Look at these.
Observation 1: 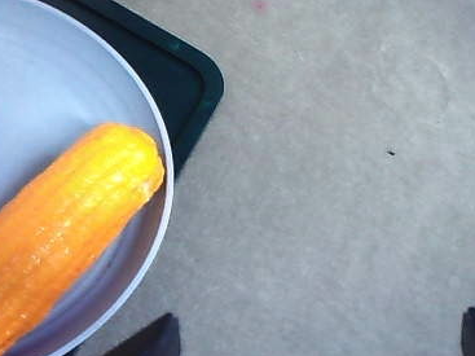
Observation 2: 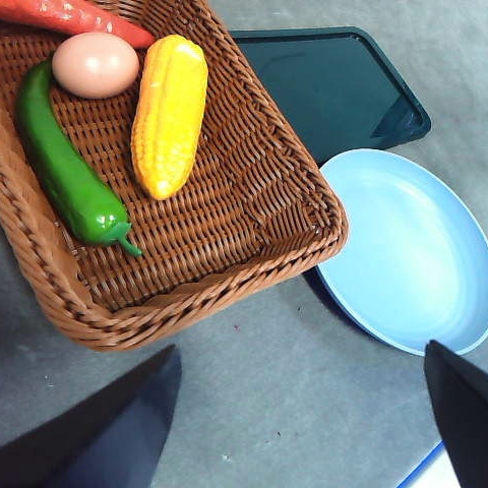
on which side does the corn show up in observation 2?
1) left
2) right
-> 1)
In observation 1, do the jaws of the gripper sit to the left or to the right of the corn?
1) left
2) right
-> 2)
